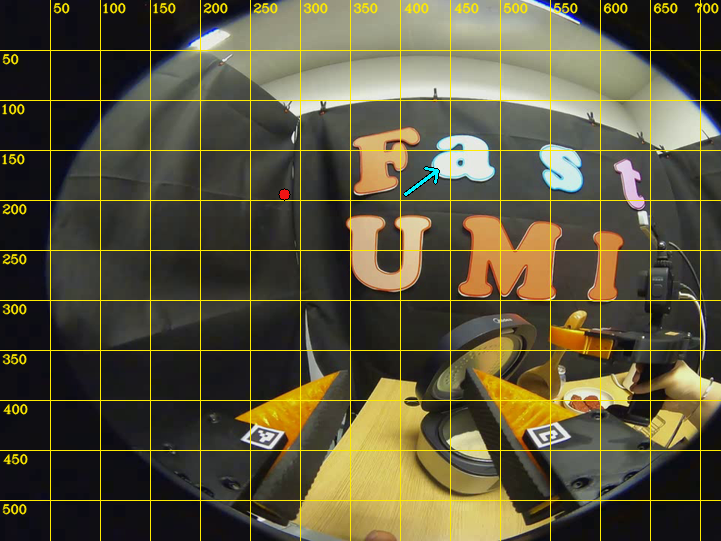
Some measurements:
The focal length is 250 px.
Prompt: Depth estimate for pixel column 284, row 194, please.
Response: Approximately 90.5 cm.

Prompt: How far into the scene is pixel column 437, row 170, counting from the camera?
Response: Approximately 74.3 cm.

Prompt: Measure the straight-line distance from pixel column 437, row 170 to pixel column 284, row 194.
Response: My estimate is 60.3 cm.

